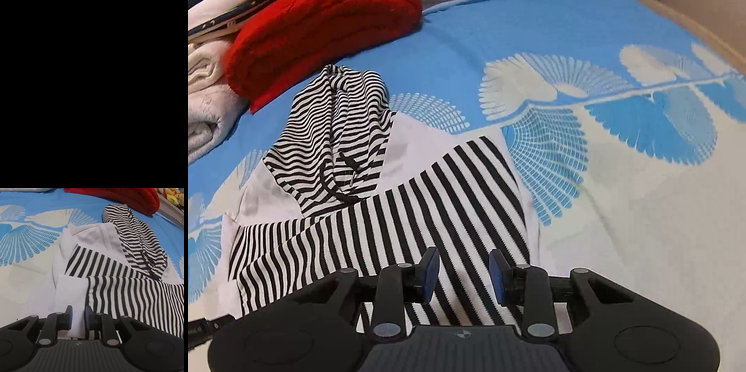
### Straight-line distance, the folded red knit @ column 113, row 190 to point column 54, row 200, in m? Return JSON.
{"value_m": 0.326}

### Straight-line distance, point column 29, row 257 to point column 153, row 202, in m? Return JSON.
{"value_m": 0.680}

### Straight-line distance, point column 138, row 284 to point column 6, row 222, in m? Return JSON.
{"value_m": 0.427}

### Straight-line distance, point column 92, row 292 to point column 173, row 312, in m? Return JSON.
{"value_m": 0.227}

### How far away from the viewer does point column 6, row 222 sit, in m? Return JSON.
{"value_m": 0.263}

